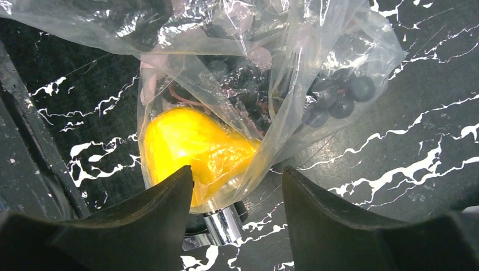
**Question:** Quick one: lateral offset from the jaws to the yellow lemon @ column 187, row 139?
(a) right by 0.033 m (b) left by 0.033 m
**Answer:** (b) left by 0.033 m

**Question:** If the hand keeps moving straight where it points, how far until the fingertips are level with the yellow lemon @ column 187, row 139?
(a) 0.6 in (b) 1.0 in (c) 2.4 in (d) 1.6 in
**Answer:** (b) 1.0 in

